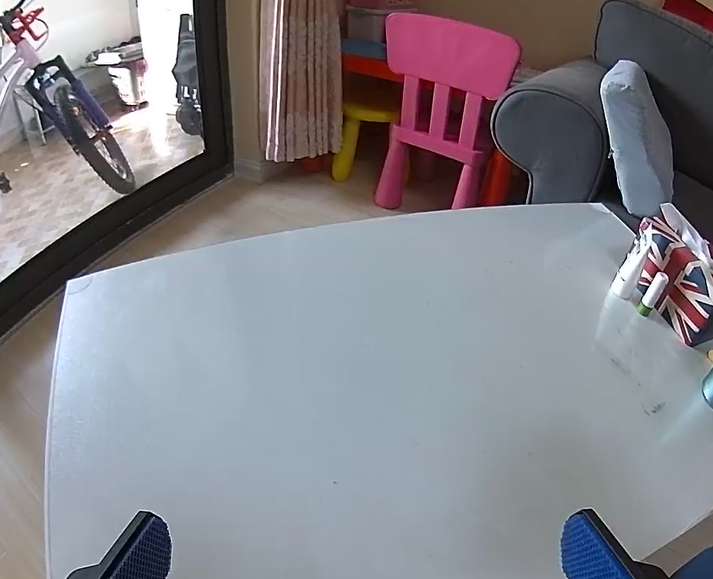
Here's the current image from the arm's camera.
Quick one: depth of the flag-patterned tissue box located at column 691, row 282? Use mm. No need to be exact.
Maybe 513mm.
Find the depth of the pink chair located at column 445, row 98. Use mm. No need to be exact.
Approximately 1236mm.
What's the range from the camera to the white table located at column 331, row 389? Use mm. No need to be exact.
I'd say 449mm.
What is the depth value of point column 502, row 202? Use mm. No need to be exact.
The camera is 1359mm from point column 502, row 202.
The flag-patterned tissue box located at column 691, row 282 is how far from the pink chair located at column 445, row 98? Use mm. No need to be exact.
Estimated: 909mm.
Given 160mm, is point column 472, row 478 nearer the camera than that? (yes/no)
no
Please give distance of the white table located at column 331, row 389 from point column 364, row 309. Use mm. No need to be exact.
Roughly 118mm.
